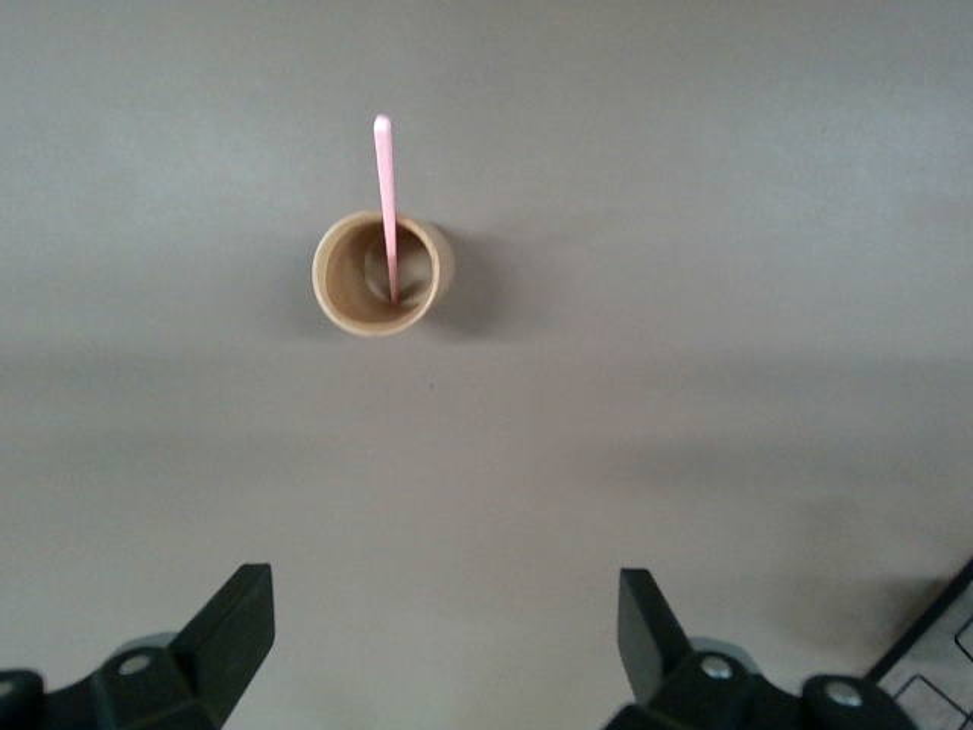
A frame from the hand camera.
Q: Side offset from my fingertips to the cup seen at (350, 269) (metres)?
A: My estimate is 0.093 m left.
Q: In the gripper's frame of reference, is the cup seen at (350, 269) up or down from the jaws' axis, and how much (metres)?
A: Shift 0.100 m up.
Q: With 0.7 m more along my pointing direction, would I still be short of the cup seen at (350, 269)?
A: no
